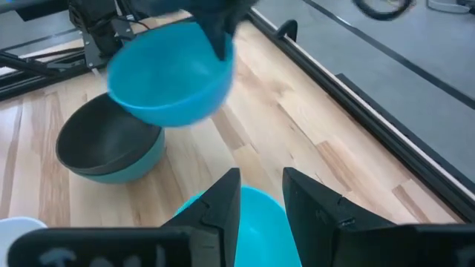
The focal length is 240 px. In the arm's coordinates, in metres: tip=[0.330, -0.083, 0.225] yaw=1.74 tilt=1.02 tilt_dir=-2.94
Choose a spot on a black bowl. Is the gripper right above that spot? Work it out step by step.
Black bowl: pixel (106, 138)
Going straight down, the gripper lands: below the picture
Error right in the picture ≈ -0.237 m
Error up in the picture ≈ 0.180 m
Picture right, in the arm's axes = (cos(yaw), sin(yaw)) = (cos(1.74), sin(1.74)) = (-0.168, 0.986)
Picture up, in the arm's axes = (-sin(yaw), cos(yaw)) = (-0.986, -0.168)
Move = error right · picture right + error up · picture up = -0.237 · (-0.168, 0.986) + 0.180 · (-0.986, -0.168) = (-0.138, -0.264) m
Target = tip + move = (0.330, -0.083) + (-0.138, -0.264) = (0.192, -0.347) m
Length of the move = √((-0.138)² + (-0.264)²) = 0.298 m
Lined up (within 0.02 m)? 0.298 ≥ 0.02, so no
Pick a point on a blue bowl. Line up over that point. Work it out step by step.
Blue bowl: pixel (168, 77)
Going straight down, the gripper lands: below the picture
Error right in the picture ≈ -0.110 m
Error up in the picture ≈ 0.205 m
Picture right, in the arm's axes = (cos(yaw), sin(yaw)) = (cos(1.74), sin(1.74)) = (-0.168, 0.986)
Picture up, in the arm's axes = (-sin(yaw), cos(yaw)) = (-0.986, -0.168)
Move = error right · picture right + error up · picture up = -0.110 · (-0.168, 0.986) + 0.205 · (-0.986, -0.168) = (-0.184, -0.143) m
Target = tip + move = (0.330, -0.083) + (-0.184, -0.143) = (0.146, -0.226) m
Length of the move = √((-0.184)² + (-0.143)²) = 0.233 m
Lined up to begin with (within 0.02 m)? 0.233 ≥ 0.02, so no
